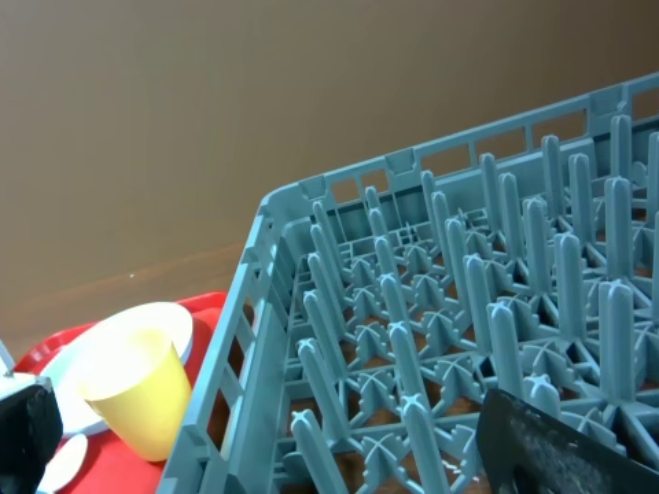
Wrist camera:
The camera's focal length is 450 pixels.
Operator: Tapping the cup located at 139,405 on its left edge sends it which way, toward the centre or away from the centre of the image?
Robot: toward the centre
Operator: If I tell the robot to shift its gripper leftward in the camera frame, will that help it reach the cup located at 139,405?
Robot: yes
